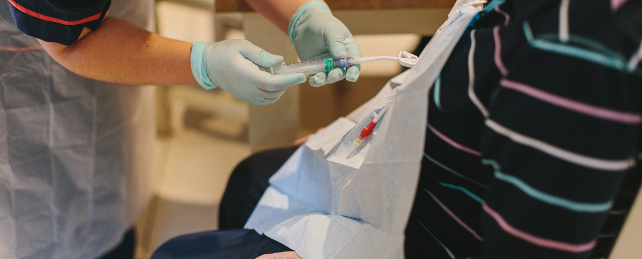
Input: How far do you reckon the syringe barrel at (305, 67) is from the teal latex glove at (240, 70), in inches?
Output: 3.4 inches or so.
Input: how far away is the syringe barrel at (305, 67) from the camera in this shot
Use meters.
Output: It's about 0.571 meters away.
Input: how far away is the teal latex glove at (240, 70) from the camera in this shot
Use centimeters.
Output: It's roughly 54.5 centimeters from the lens.
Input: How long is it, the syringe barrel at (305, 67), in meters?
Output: 0.084 meters, roughly.
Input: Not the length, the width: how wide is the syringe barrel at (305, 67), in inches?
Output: Just about 0.7 inches.
